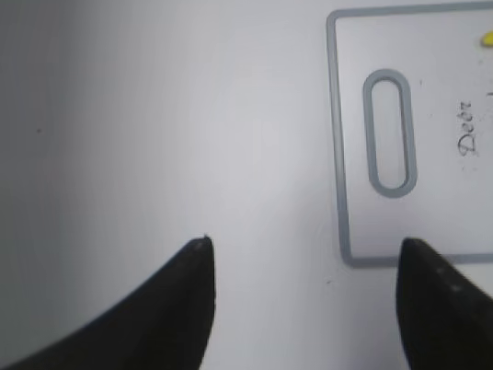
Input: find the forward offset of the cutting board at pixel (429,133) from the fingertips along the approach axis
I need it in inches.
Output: 10.5in in the pointing direction.
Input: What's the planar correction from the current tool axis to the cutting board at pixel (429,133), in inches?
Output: Shift 4.3in to the right and 1.9in down.
